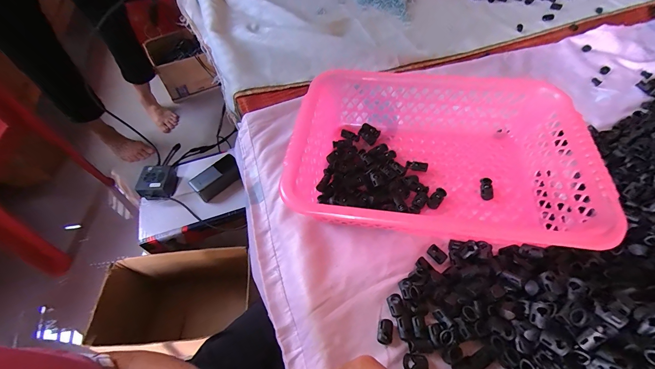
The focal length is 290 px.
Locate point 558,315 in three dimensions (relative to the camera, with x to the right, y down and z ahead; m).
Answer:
(0.188, 0.107, 0.239)

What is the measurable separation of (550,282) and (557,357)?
0.06 metres

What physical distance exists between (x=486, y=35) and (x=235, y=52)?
470 mm

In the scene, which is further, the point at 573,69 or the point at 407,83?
the point at 573,69

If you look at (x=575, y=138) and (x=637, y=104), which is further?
(x=637, y=104)

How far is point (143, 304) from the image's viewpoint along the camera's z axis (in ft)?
2.40

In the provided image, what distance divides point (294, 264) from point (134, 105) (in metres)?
1.16

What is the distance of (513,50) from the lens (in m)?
0.53

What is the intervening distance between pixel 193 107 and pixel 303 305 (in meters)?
1.18

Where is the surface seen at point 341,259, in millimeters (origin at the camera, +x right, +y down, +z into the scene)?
(15, 81, 317)

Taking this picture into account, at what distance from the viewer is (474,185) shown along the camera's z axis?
366mm

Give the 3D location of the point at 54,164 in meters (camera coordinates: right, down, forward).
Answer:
(-0.824, -0.060, 0.886)

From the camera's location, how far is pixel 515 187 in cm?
36.4

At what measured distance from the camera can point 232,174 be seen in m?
0.74

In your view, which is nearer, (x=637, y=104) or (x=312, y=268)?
(x=312, y=268)

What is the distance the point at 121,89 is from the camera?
3.575ft

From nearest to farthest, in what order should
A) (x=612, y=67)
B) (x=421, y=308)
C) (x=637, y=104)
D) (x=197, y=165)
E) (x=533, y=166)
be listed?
1. (x=421, y=308)
2. (x=533, y=166)
3. (x=637, y=104)
4. (x=612, y=67)
5. (x=197, y=165)

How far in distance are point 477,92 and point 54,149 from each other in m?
1.08

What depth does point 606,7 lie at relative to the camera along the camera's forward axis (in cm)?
61.1

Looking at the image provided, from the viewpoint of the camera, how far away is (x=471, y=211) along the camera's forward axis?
348 mm

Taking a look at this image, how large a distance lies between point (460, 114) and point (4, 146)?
3.665 ft

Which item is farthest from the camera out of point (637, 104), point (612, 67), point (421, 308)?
point (612, 67)

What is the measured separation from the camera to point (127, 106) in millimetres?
1143
